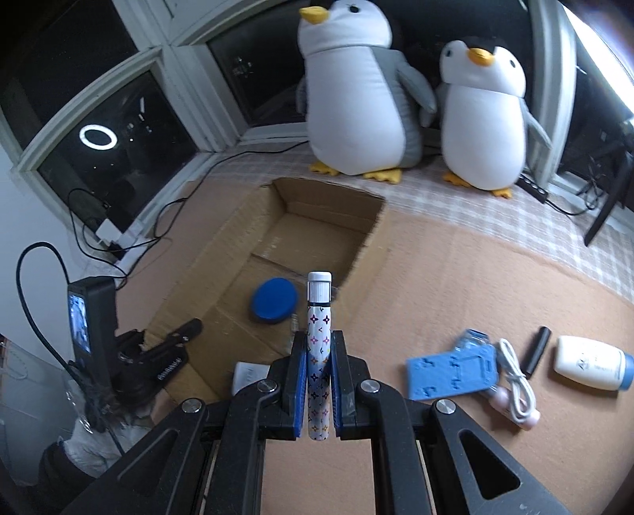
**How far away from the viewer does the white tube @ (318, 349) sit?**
10.3 centimeters

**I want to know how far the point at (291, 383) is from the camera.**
8.0 centimeters

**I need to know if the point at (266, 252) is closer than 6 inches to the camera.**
No

